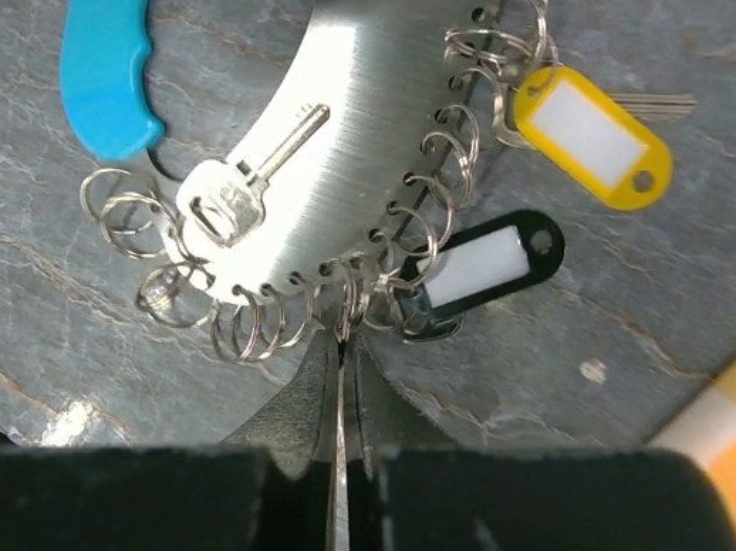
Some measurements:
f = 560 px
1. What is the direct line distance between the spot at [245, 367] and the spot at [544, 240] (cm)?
9.9 centimeters.
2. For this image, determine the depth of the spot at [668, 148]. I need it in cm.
15.4 centimeters.
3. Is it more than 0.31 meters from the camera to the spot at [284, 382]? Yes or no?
No.
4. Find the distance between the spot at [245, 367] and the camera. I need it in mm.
177 millimeters.
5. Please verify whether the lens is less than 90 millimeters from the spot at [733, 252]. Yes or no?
No.
